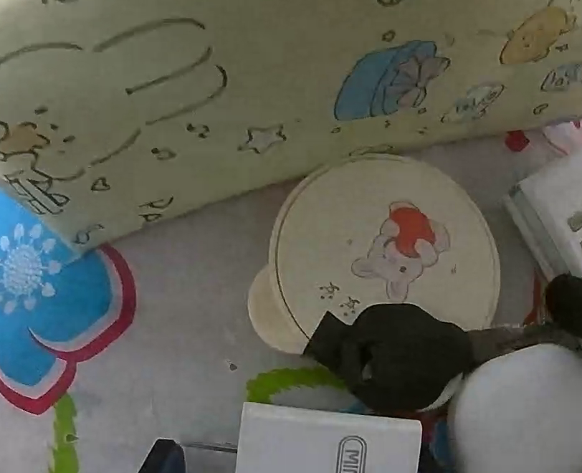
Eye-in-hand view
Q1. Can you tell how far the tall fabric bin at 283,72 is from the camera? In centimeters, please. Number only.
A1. 9

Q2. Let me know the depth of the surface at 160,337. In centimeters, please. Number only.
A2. 13

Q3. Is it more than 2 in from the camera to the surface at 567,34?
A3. Yes

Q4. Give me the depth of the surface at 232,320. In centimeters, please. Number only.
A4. 13

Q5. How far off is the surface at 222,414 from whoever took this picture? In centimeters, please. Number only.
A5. 12

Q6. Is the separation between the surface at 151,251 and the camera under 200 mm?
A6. Yes

